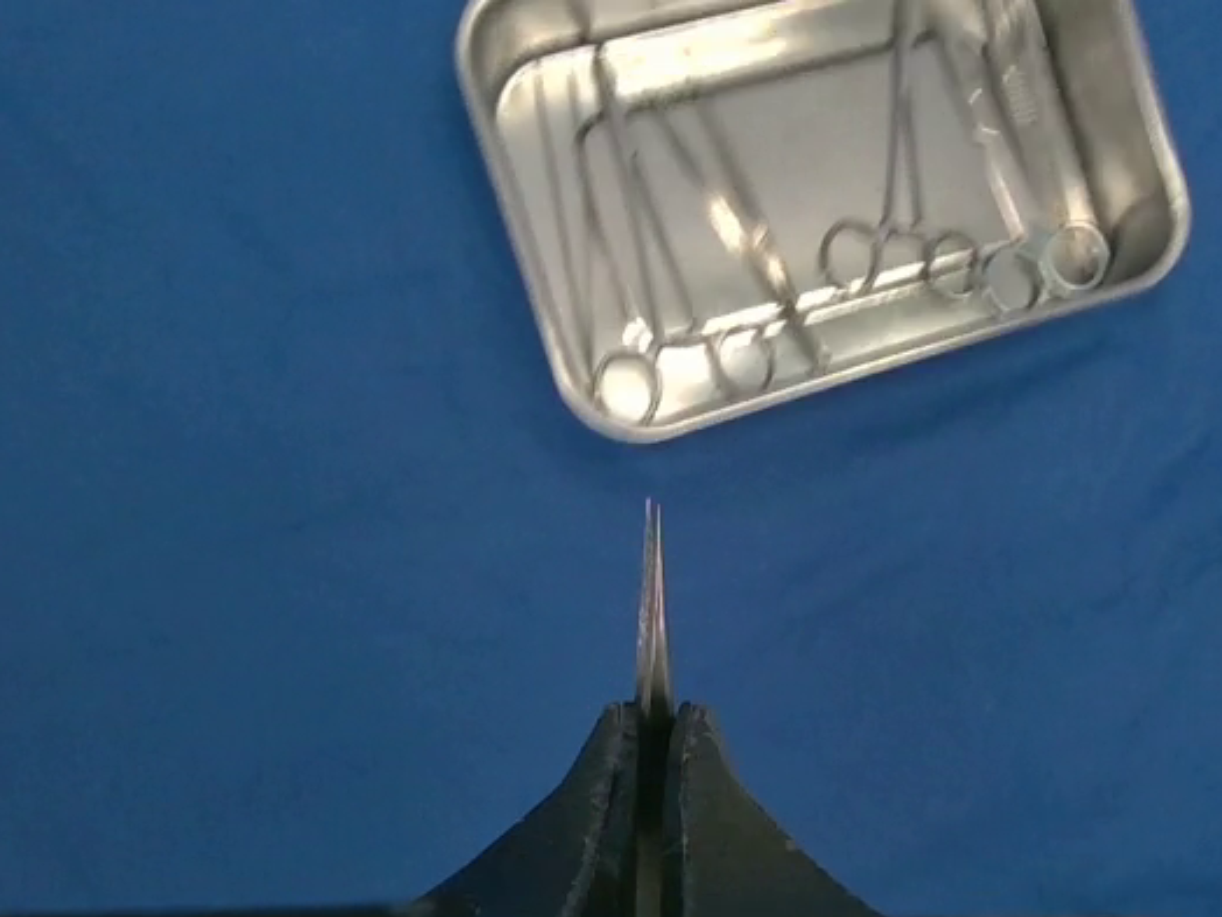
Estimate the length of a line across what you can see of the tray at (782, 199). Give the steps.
True size ~ 24.1 cm
Edge pixels: (511, 238), (1141, 43)
Size in pixels = sqrt((1141 - 511)**2 + (238 - 43)**2) = 659 px
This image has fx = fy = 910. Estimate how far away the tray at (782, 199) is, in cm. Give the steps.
Distance = focal length * true size / size in pixels = 910 * 24.1 / 659 = 33.3 cm
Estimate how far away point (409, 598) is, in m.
0.332
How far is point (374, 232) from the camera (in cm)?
32.9
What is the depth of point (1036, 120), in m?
0.366
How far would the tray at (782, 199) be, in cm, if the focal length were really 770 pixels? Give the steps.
Distance = focal length * true size / size in pixels = 770 * 24.1 / 659 = 28.2 cm
